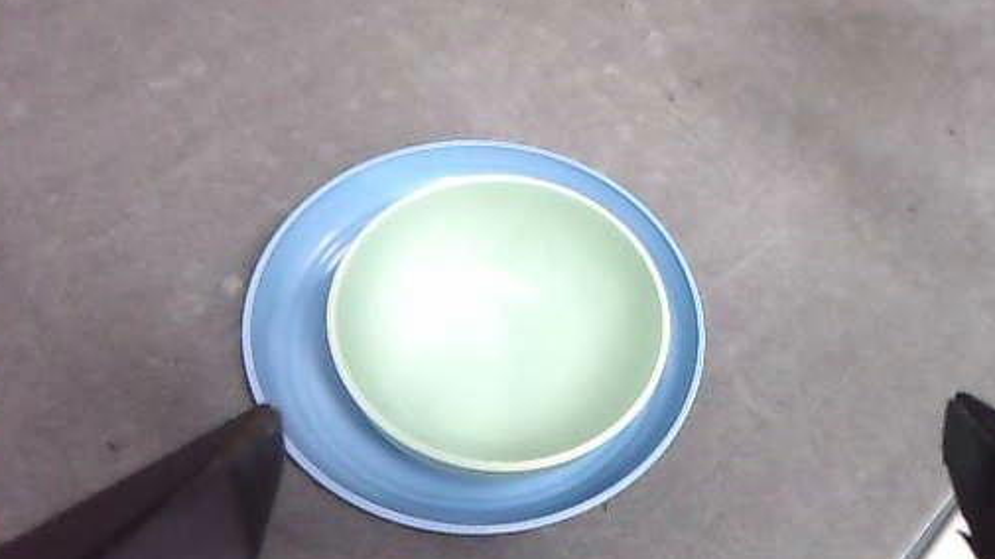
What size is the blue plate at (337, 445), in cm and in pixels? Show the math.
Physical size ~ 19.9 cm
Opposite edges: (243, 338), (702, 338)
Size in pixels = 702 - 243 = 459 px
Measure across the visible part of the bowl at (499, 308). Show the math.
Physical size ~ 14.2 cm
Opposite edges: (328, 323), (668, 323)
Size in pixels = 668 - 328 = 340 px
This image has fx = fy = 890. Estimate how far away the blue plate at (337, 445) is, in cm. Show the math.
Depth = focal length * physical size / size in pixels = 890 * 19.9 / 459 = 38.6 cm
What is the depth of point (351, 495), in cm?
34.3
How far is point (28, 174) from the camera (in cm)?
43.0
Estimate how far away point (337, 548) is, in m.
0.350
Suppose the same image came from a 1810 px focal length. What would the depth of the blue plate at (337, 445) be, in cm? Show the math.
Depth = focal length * physical size / size in pixels = 1810 * 19.9 / 459 = 78.5 cm
